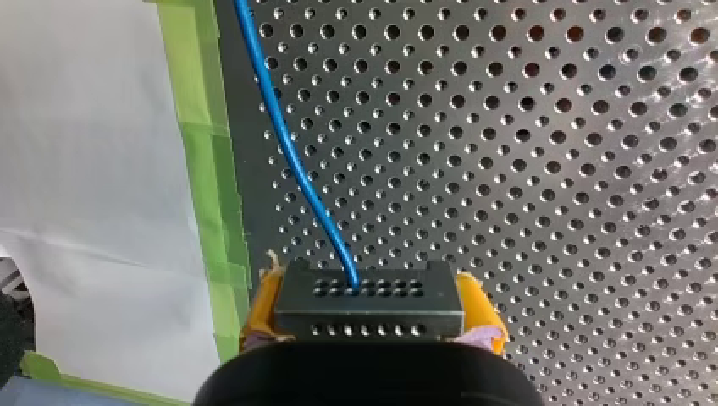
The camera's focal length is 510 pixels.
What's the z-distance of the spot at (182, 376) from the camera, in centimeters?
roughly 55.4cm
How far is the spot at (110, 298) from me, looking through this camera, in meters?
roughly 0.526m
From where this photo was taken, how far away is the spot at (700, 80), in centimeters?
roughly 27.3cm
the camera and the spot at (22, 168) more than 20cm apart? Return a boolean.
true
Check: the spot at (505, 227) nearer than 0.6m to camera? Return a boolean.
true
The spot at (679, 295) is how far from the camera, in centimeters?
roughly 34.4cm
